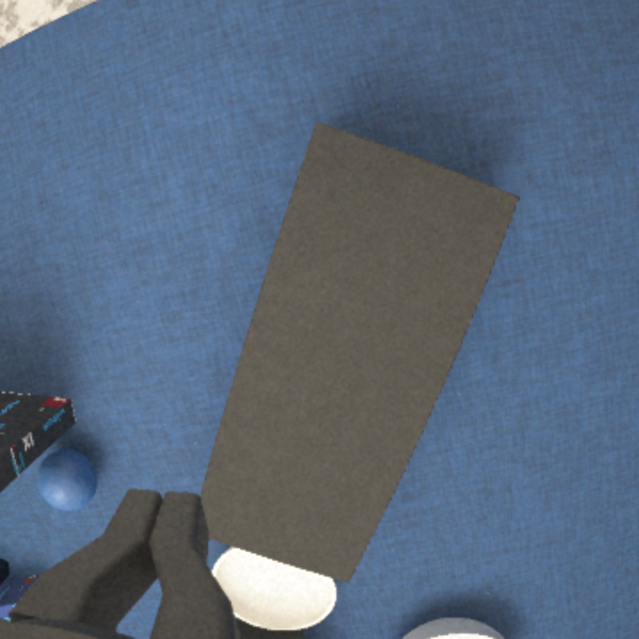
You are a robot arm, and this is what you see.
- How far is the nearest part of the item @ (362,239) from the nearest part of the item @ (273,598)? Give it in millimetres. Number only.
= 14
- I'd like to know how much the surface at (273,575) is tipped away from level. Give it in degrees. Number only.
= 0
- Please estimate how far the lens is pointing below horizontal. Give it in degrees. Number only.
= 74
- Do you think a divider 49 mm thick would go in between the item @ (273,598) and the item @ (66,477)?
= Yes.
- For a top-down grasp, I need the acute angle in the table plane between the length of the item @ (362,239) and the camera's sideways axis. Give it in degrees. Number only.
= 71
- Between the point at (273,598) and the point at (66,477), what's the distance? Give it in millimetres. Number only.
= 173
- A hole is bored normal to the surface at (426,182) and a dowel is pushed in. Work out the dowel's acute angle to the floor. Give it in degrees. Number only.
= 90
